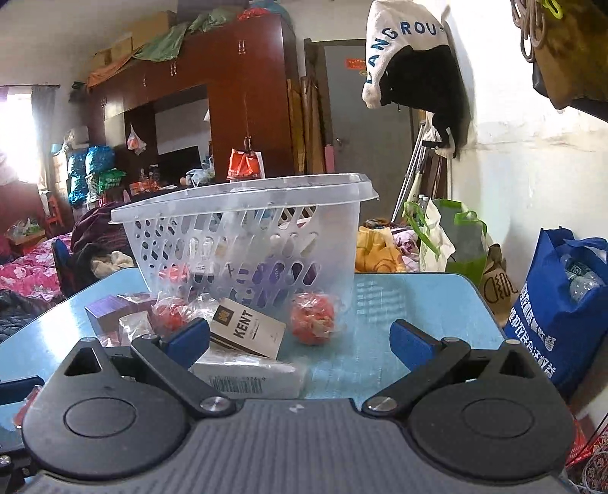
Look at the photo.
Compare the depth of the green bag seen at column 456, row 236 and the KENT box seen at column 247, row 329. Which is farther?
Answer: The green bag.
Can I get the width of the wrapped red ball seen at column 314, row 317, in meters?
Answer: Around 0.037 meters.
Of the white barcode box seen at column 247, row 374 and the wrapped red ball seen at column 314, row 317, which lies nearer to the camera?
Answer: The white barcode box.
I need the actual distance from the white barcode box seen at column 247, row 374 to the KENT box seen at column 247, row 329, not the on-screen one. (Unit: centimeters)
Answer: Around 4.9 centimeters.
